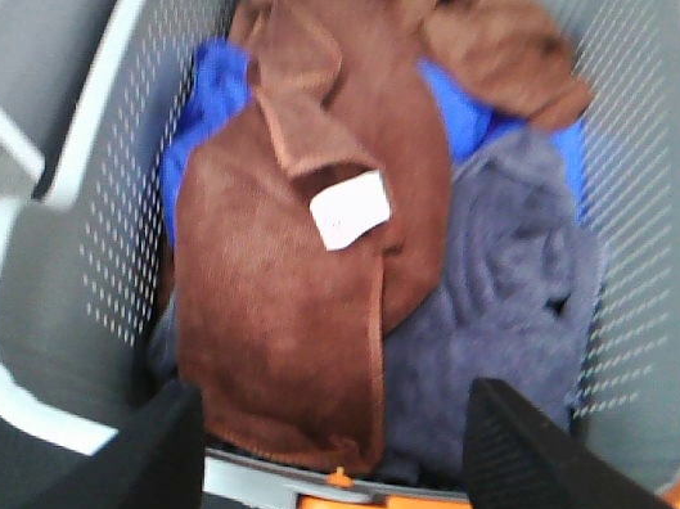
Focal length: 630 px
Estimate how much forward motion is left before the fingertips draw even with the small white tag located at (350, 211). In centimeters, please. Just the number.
18
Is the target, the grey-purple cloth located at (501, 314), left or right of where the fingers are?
right
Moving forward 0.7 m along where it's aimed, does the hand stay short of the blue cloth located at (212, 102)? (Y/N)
N
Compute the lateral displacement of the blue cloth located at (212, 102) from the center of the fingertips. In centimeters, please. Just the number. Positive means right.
-7
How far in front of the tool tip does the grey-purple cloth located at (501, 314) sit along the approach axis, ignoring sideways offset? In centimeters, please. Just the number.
19
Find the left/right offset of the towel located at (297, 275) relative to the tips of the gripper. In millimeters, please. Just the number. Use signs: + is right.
-14
